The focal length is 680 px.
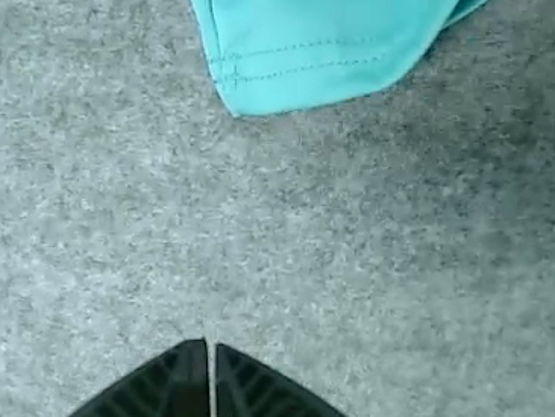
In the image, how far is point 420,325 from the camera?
0.689 feet

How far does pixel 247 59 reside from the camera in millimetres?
200

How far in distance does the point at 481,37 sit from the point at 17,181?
0.155 meters

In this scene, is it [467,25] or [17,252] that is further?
[17,252]

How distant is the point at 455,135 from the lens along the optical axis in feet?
0.674

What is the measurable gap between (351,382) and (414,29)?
10.7 cm

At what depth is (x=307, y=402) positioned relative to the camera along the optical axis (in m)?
0.110

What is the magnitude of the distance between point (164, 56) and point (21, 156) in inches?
2.38

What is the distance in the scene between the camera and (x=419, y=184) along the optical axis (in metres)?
0.208

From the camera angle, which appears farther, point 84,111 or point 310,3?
point 84,111

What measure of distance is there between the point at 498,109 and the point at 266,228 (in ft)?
0.252

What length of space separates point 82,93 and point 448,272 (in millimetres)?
130

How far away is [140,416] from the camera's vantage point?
0.347 ft

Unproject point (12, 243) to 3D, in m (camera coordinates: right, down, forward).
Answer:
(-0.092, 0.012, 0.233)

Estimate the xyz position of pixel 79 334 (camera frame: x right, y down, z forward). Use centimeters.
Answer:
(-6.8, 4.3, 23.1)

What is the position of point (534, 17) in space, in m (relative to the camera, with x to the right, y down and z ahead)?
(0.072, -0.053, 0.200)

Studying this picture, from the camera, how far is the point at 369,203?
211 mm

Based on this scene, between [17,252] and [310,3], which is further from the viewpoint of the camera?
[17,252]

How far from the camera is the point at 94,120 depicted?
22.5cm

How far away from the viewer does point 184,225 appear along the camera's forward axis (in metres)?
0.222

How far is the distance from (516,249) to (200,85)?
0.108 metres
